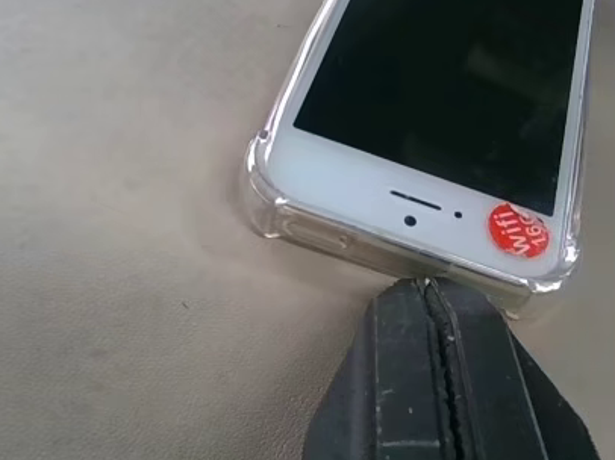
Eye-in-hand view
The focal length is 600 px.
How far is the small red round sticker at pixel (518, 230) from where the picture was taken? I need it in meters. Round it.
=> Looks like 0.11 m.
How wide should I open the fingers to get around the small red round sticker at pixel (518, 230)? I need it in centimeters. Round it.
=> About 1 cm, judging by the image.
